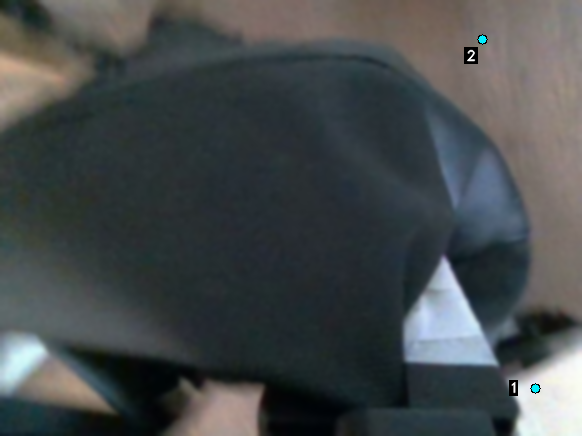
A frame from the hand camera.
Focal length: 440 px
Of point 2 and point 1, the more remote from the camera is point 2.
